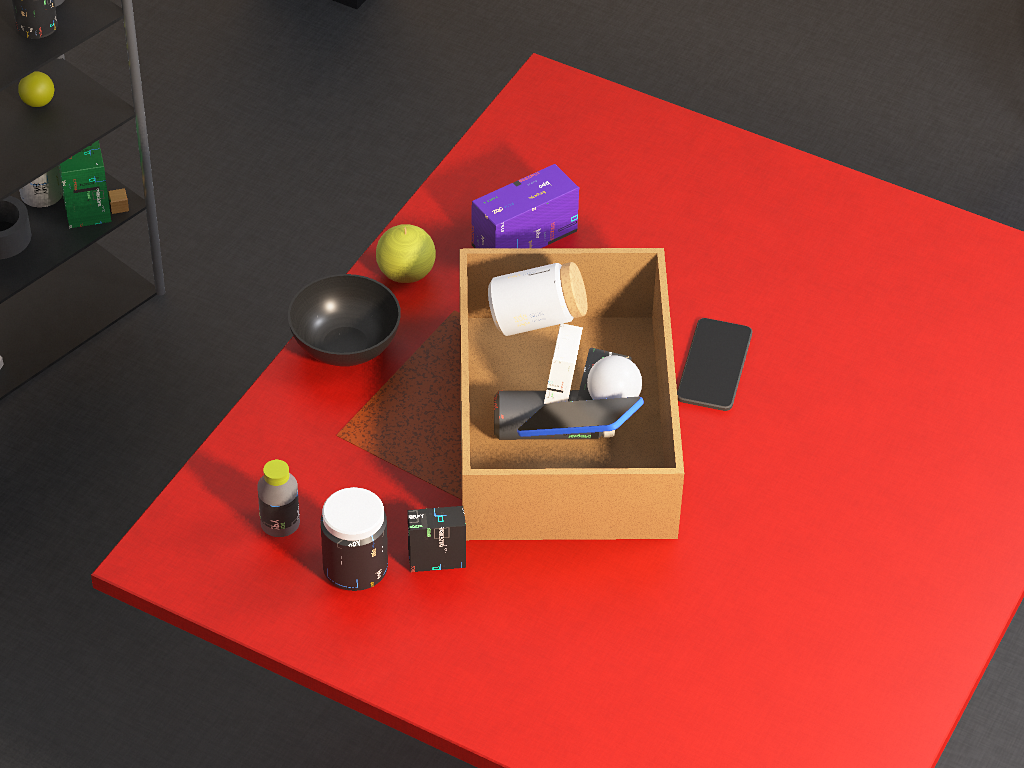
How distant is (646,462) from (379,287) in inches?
16.72

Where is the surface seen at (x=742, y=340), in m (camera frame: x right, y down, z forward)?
(0.298, -0.056, 3.342)

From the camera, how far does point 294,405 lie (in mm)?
3262

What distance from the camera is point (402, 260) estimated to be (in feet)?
11.033

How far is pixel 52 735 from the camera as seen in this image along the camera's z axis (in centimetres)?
381.2

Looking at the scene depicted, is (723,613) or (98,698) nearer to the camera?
(723,613)

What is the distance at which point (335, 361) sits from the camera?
3.261 metres

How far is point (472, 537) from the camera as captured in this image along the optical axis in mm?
3113

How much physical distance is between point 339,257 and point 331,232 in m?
0.065

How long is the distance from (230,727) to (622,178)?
3.314 ft

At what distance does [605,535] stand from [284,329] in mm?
1392

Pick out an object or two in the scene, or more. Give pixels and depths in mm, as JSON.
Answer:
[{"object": "jar", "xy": [354, 539], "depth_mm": 2990}, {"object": "box", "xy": [527, 212], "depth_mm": 3396}]

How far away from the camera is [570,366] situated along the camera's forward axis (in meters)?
3.149

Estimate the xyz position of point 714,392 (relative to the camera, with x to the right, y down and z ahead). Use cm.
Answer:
(25.7, 1.1, 327.9)

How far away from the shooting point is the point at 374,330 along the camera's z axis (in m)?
3.343

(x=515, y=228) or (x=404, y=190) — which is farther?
(x=404, y=190)

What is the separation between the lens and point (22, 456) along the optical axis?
13.720 ft

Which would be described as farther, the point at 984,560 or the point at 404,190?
the point at 404,190
